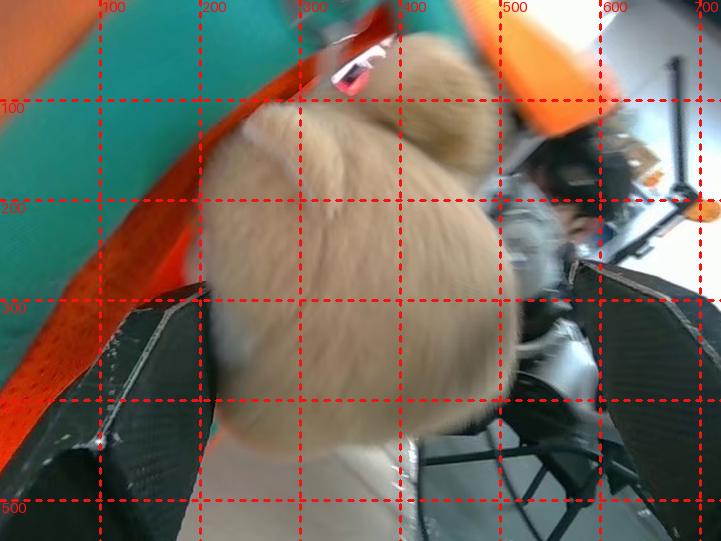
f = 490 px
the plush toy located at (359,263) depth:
8cm
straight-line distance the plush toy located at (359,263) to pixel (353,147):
2cm
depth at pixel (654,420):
7cm
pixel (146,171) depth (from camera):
8cm
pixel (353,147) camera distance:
9cm
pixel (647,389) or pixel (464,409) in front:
pixel (647,389)
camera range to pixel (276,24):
8cm
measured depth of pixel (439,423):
10cm
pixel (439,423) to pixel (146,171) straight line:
7cm
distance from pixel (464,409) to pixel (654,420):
3cm
